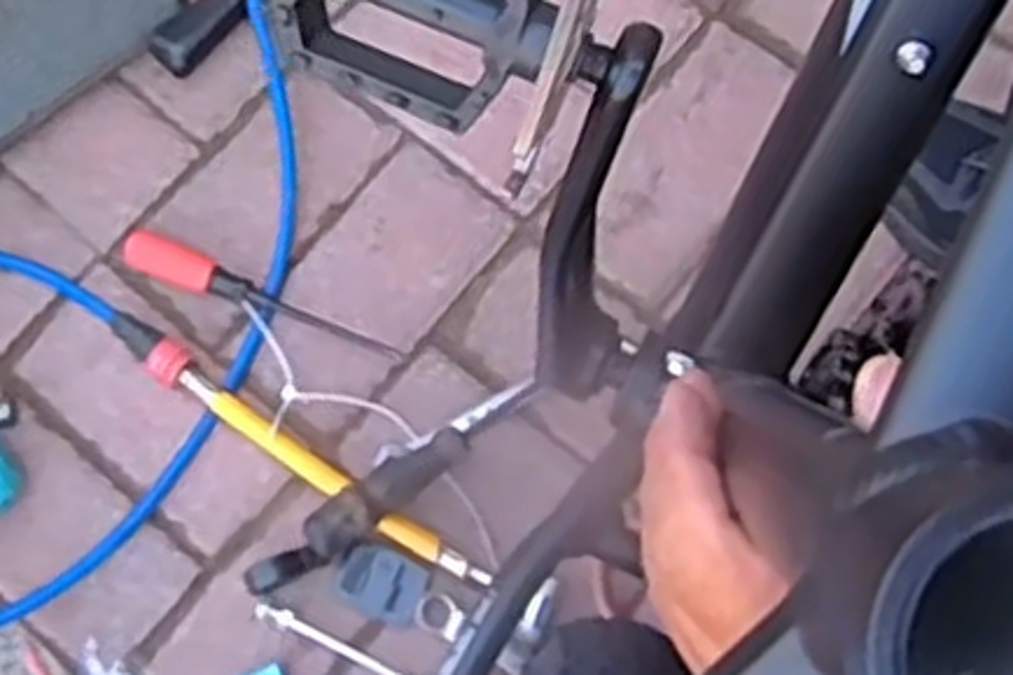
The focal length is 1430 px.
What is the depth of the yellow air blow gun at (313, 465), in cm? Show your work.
Edges: (123, 330), (465, 573)
Actual size across the view ≈ 26.7 cm
Size in the image = √((465 − 123)² + (573 − 330)²) = 420 px
Distance = focal length × actual size ÷ size in the image = 1430 × 26.7 ÷ 420 = 90.9 cm
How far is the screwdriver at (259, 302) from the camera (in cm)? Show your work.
Edges: (125, 234), (379, 358)
Actual size across the view ≈ 19.0 cm
Size in the image = √((379 − 125)² + (358 − 234)²) = 283 px
Distance = focal length × actual size ÷ size in the image = 1430 × 19.0 ÷ 283 = 96.0 cm
